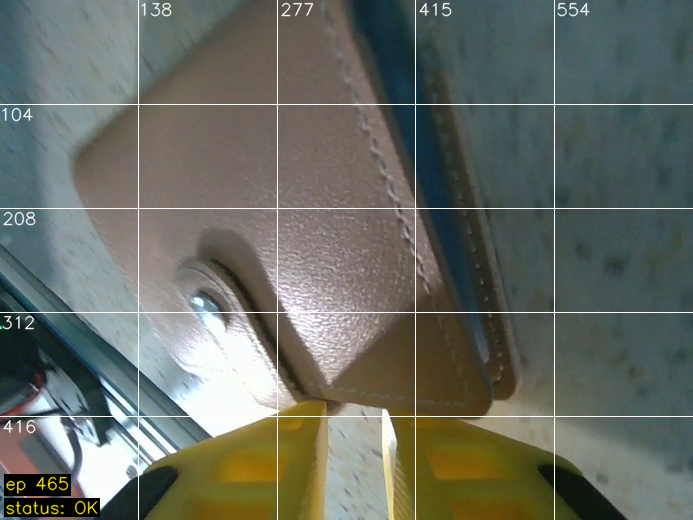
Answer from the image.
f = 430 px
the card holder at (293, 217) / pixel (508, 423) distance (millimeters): 59
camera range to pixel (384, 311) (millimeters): 69
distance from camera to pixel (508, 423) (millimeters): 84
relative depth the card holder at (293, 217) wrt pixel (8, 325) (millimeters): -227
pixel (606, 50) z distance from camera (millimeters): 52
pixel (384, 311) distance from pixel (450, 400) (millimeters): 18
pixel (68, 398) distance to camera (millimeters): 294
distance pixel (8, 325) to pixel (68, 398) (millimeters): 69
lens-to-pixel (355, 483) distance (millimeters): 128
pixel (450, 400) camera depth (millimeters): 70
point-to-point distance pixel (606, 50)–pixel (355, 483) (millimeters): 123
